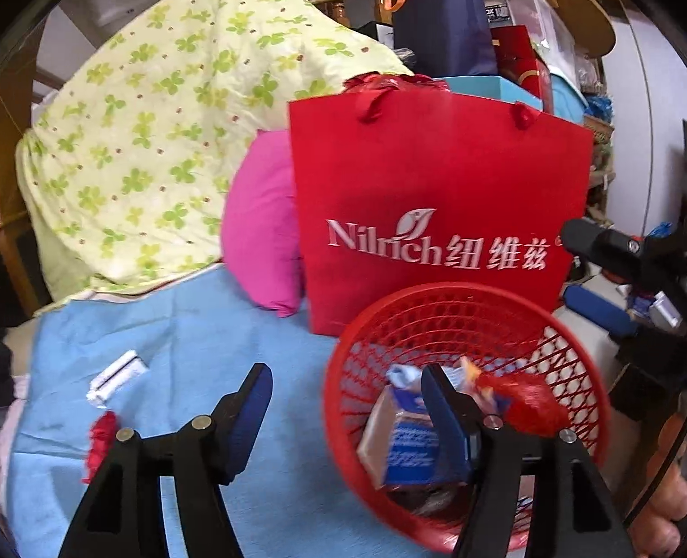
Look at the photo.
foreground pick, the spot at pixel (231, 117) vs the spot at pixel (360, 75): the spot at pixel (360, 75)
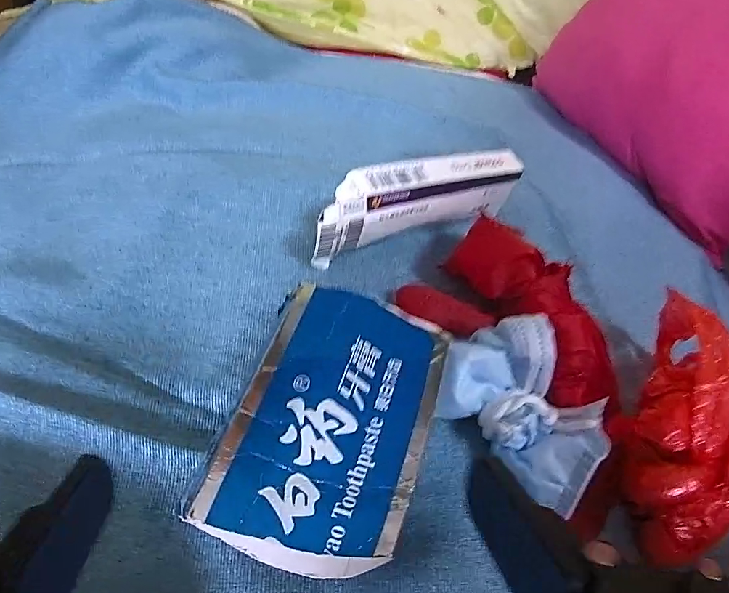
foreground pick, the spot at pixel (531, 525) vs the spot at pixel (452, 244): the spot at pixel (531, 525)
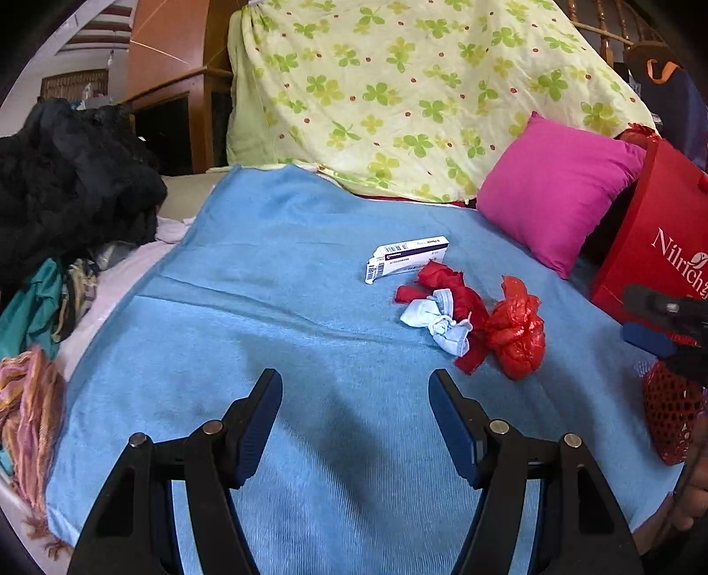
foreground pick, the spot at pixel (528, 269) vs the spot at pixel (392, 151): the spot at pixel (528, 269)
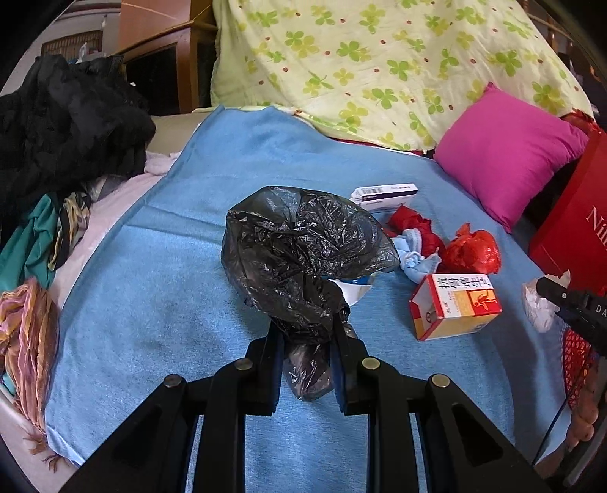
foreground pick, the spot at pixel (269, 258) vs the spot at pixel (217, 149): the spot at pixel (269, 258)
